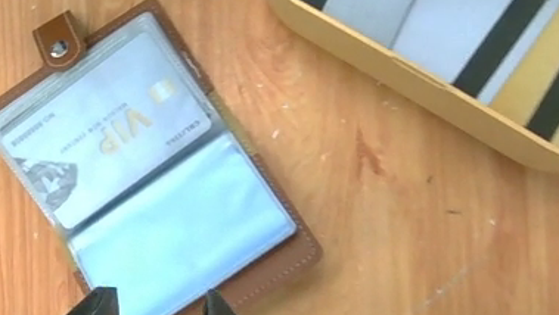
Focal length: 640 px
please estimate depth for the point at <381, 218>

about 0.306 m

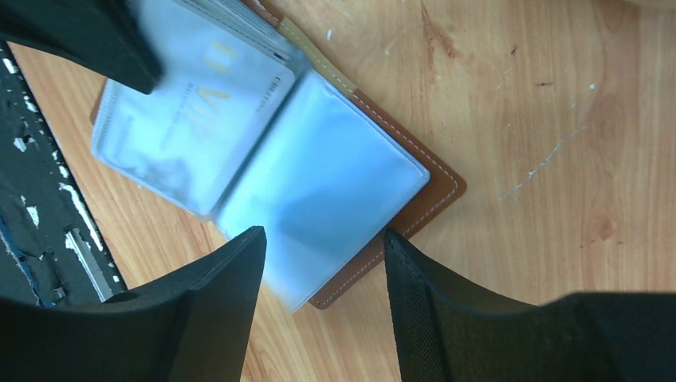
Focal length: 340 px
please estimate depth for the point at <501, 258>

about 0.163 m

